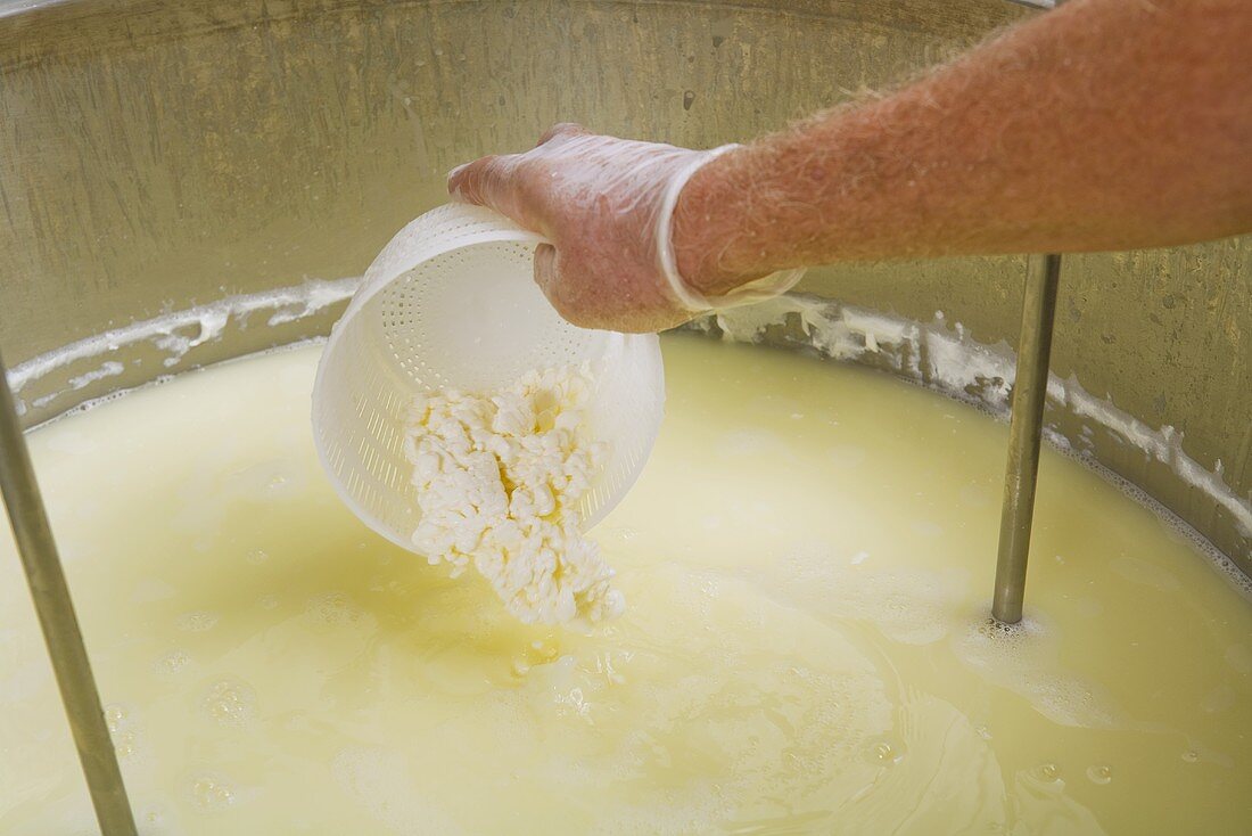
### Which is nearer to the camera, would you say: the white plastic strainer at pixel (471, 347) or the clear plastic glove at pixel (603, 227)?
clear plastic glove

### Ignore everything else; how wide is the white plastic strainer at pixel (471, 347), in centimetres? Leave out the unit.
20

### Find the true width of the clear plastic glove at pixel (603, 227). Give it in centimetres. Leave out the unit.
9

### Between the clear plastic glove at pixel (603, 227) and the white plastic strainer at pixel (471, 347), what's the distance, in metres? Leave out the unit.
0.29

